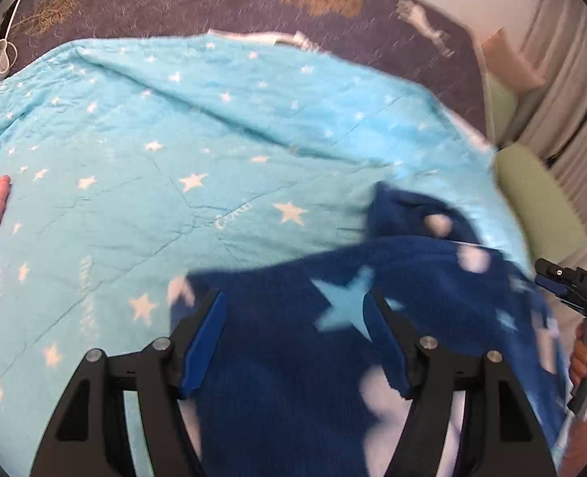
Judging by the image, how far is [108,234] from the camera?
0.515ft

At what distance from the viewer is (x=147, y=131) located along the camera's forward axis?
0.313m

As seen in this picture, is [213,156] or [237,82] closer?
[213,156]

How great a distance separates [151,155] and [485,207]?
621mm

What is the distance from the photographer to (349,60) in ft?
1.667

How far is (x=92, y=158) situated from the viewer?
214 millimetres

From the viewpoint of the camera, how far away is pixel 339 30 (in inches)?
19.55

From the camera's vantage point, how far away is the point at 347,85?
1.521 ft

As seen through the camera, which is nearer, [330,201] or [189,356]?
[189,356]

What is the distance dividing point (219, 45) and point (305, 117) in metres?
0.258

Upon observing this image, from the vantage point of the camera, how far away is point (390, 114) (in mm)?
497

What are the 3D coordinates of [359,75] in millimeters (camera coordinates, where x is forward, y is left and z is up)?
(480, -157, 383)

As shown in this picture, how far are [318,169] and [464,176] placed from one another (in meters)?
0.526

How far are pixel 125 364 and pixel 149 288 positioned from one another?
0.092 metres

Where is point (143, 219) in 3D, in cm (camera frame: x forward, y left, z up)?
(17.4, 12.1, 1.4)

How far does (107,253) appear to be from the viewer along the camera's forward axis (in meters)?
0.148

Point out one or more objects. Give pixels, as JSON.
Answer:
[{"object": "dark blue fleece garment", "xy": [439, 293]}, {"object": "white cable", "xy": [1, 53]}, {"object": "dark bedspread", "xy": [263, 13]}, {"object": "light blue star-print blanket", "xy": [183, 146]}]

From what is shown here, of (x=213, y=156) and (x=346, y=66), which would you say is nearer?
(x=213, y=156)
